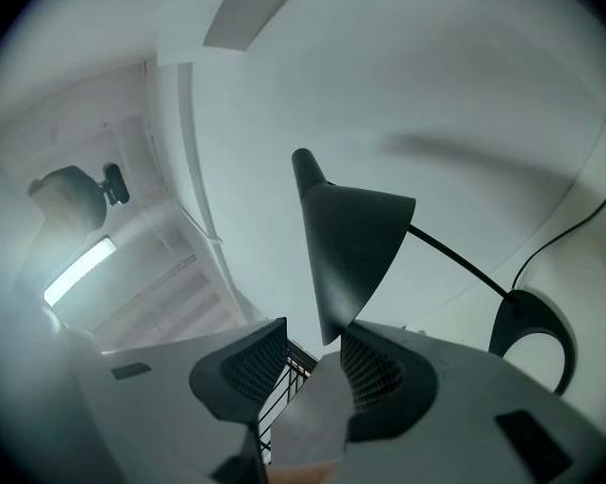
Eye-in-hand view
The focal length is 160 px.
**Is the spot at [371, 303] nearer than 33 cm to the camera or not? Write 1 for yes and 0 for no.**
0

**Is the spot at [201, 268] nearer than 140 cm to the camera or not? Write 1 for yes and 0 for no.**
0

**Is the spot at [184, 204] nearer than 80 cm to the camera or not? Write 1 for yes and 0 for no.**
0

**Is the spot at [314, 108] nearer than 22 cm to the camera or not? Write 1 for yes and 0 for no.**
0

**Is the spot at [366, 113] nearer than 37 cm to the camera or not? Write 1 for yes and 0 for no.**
1

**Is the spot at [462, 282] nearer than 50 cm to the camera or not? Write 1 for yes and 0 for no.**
1

